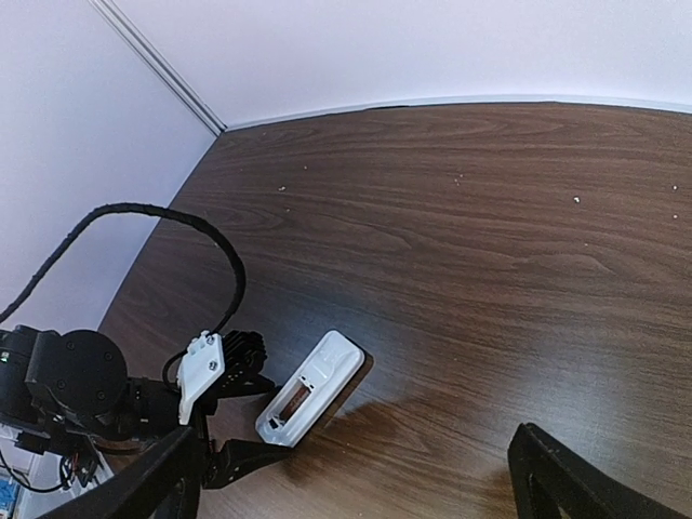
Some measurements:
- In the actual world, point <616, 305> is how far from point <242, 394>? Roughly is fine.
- Estimated: 36 cm.
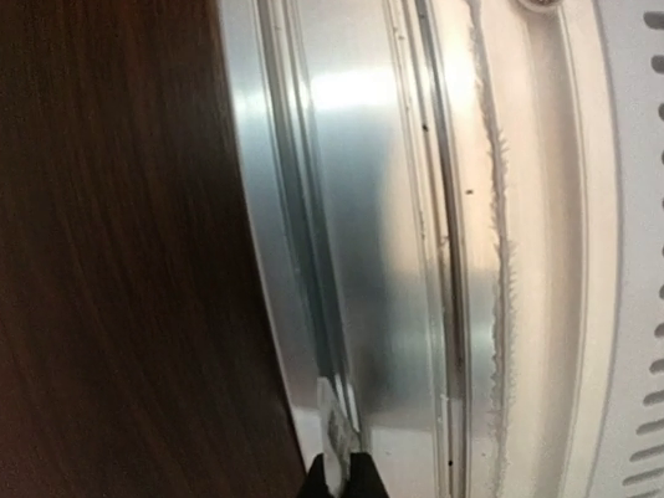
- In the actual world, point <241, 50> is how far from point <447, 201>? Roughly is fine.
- Estimated: 6 cm.
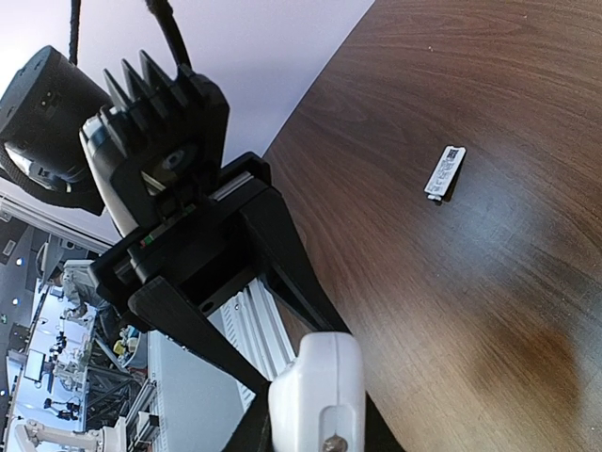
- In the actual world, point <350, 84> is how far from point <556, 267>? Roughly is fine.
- Estimated: 43 cm.
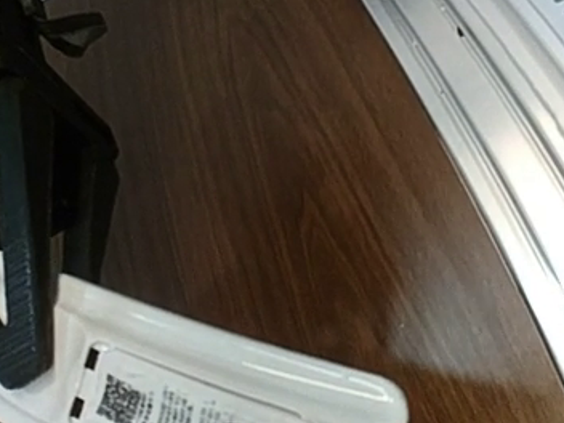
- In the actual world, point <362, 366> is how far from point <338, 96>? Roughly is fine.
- Estimated: 16 cm.
